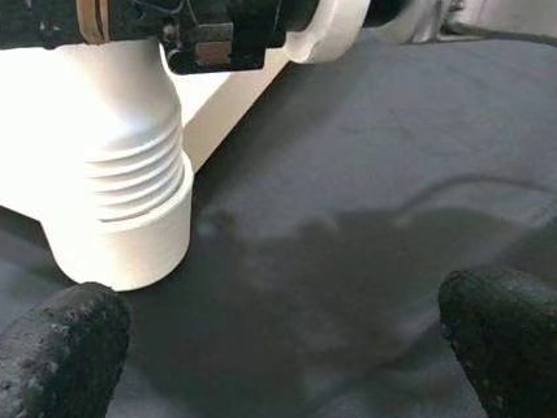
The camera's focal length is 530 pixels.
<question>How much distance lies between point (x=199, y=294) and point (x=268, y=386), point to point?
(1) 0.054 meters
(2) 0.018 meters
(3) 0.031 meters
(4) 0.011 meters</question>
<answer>(1)</answer>
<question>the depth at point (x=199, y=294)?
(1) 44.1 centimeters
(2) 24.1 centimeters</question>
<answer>(2)</answer>
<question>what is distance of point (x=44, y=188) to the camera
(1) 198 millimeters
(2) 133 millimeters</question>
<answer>(1)</answer>
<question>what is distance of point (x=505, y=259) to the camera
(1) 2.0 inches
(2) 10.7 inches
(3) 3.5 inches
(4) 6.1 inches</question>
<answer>(2)</answer>
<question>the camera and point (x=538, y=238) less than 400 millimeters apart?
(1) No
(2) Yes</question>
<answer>(2)</answer>
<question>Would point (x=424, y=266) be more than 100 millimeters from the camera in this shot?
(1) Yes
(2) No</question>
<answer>(1)</answer>
